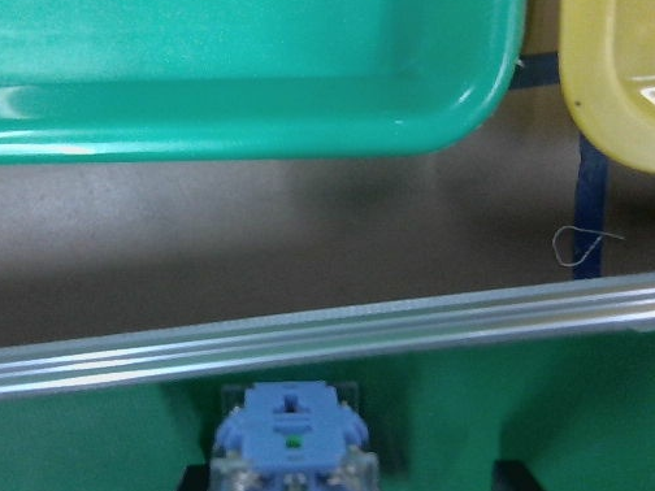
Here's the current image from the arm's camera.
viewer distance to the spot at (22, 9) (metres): 0.18
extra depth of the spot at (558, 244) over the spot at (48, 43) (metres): 0.03
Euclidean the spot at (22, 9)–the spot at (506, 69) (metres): 0.14
